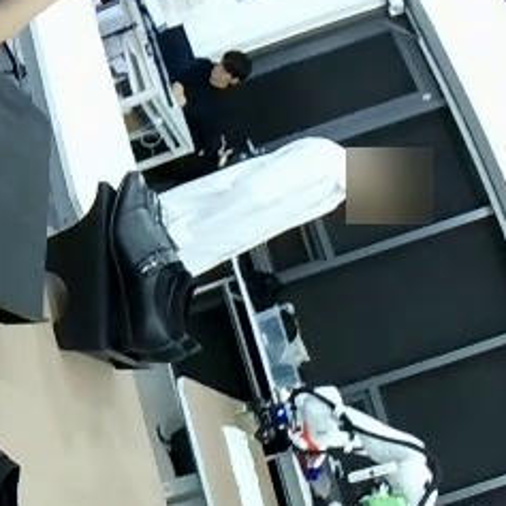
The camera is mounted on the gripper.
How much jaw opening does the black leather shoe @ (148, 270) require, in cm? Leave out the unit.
9.7

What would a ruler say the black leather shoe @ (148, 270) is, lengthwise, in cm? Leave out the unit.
25.8

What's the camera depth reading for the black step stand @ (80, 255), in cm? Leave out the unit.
105.7

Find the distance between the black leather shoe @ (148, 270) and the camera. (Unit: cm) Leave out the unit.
104.6

